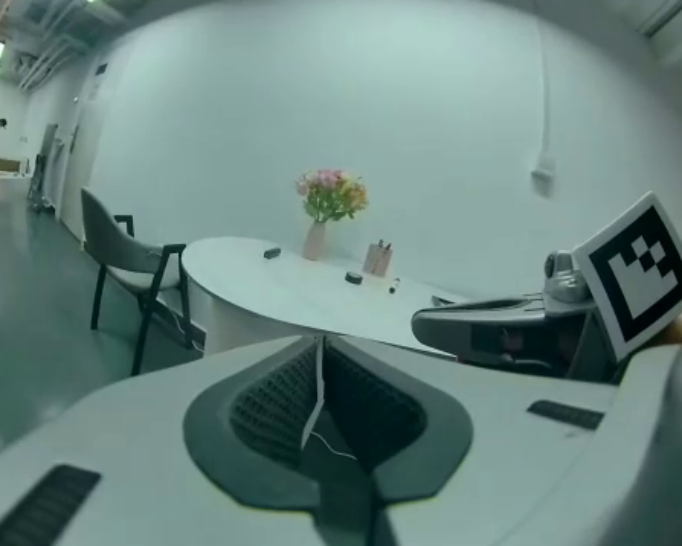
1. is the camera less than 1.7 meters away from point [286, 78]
yep
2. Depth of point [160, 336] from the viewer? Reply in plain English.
1.177 meters.
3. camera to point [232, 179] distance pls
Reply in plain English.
Looks like 1.020 meters.
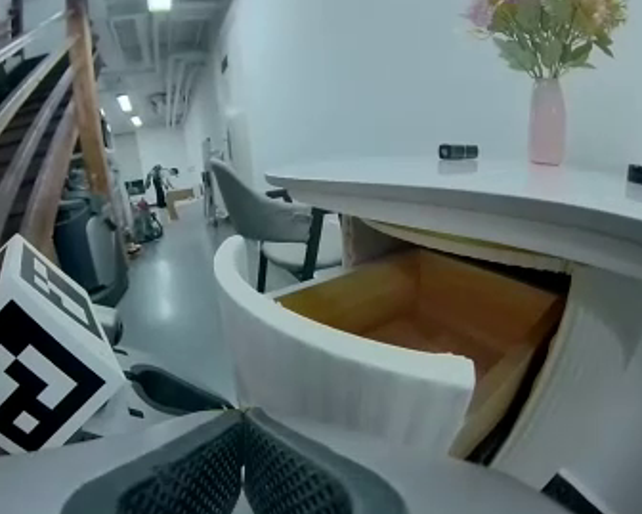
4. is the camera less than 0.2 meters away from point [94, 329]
yep
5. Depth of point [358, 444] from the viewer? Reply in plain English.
0.082 meters.
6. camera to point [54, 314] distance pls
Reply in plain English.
Looks like 0.083 meters.
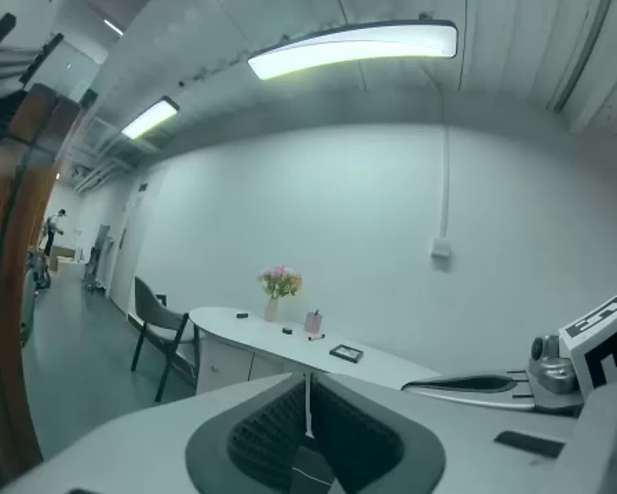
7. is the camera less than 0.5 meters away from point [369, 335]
nope
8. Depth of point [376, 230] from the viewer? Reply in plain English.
1.207 meters.
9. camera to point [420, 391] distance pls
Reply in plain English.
Looks like 0.128 meters.
